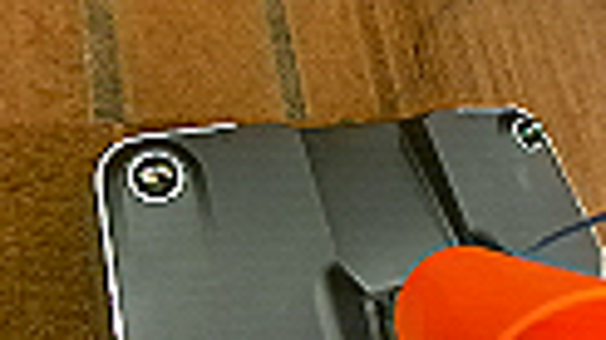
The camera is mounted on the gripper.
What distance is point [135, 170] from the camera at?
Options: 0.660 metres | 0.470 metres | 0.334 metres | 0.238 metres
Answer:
0.470 metres
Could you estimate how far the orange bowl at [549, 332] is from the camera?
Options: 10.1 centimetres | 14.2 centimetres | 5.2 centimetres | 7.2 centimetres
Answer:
14.2 centimetres
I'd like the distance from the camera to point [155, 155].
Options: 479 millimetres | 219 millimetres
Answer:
479 millimetres
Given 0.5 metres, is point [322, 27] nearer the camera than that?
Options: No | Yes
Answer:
No
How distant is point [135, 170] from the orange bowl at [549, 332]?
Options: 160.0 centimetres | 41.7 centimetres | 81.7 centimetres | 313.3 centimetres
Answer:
41.7 centimetres
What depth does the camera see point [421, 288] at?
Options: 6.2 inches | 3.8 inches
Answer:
6.2 inches
